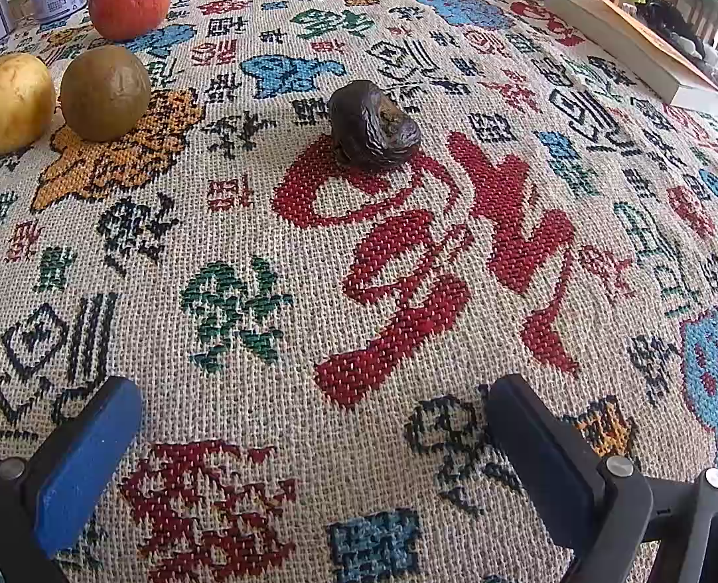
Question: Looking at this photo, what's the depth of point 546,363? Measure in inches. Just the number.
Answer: 4.7

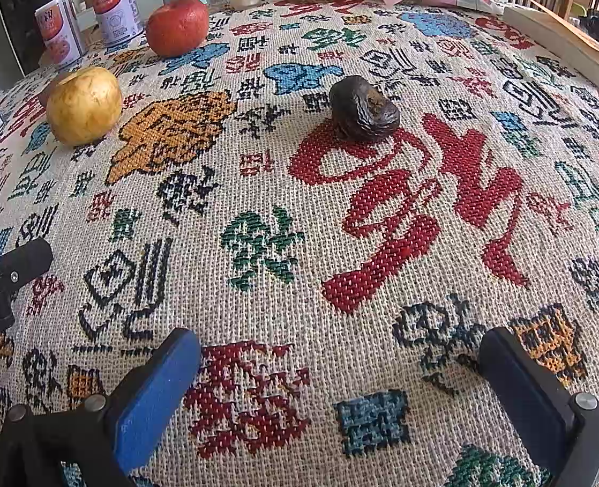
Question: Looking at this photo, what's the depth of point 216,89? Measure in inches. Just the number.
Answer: 8.7

